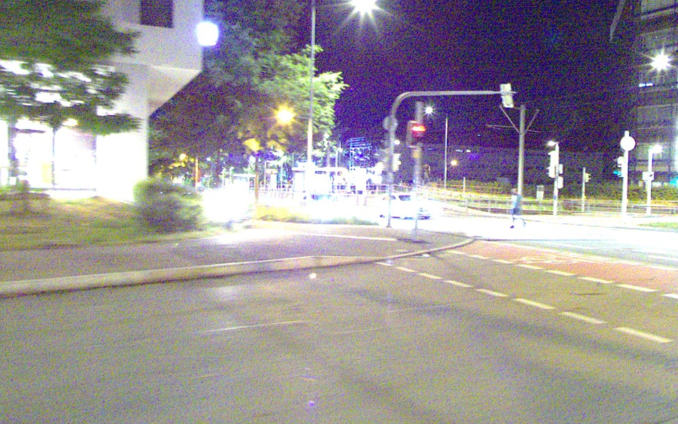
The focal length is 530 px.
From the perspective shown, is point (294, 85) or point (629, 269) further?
point (294, 85)

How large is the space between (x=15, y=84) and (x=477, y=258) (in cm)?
1023

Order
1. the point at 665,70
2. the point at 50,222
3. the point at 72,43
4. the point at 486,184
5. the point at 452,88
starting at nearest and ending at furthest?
the point at 50,222 < the point at 72,43 < the point at 452,88 < the point at 665,70 < the point at 486,184

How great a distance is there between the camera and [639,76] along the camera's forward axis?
57215 millimetres

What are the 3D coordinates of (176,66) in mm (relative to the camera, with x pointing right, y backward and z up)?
(-6438, -20520, 5533)

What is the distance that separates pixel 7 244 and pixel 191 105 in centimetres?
2557

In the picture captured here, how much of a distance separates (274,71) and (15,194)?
17.7m

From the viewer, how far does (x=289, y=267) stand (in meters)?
8.56

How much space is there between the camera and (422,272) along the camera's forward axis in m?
8.43

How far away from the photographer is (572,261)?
10.0 metres

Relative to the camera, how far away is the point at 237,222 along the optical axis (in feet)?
42.3

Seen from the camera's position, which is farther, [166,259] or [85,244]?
[85,244]

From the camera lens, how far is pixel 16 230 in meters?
9.69

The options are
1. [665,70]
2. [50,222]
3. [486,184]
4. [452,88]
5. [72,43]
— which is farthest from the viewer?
[486,184]

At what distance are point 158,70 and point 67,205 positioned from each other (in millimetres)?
9030

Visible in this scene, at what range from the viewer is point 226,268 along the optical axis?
8063 millimetres

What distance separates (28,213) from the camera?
40.4 ft

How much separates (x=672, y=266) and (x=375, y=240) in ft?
19.1

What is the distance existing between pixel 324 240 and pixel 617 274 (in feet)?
18.1

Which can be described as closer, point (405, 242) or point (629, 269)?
point (629, 269)

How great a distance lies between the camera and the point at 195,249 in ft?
28.6

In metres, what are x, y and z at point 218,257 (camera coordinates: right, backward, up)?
(-1.89, -8.33, -0.68)

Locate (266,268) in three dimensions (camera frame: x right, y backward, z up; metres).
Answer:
(-1.14, -8.41, -0.86)
